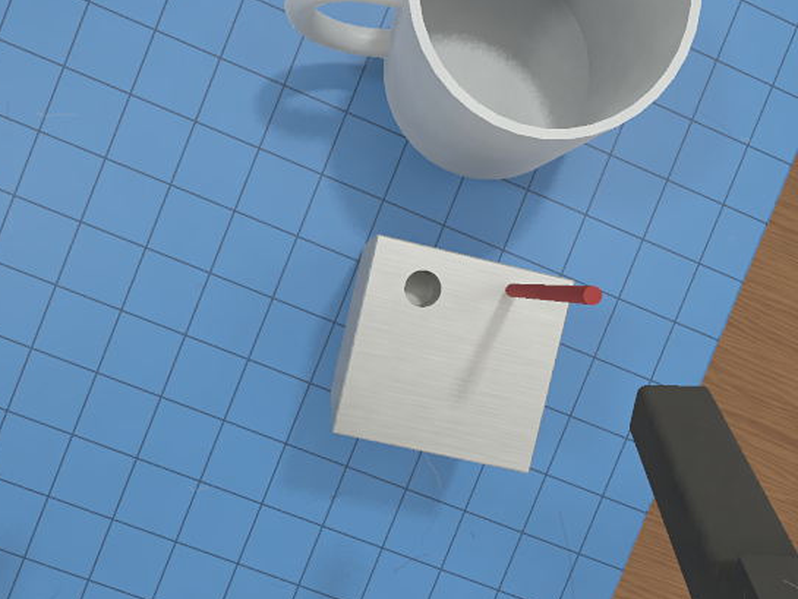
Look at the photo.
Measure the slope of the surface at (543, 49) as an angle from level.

0°.

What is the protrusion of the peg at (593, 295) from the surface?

2.6 in.

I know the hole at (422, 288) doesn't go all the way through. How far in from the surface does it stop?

0.6 in.

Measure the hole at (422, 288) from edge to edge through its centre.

0.4 in.

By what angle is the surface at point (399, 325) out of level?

0°.

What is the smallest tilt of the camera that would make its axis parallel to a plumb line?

6°.

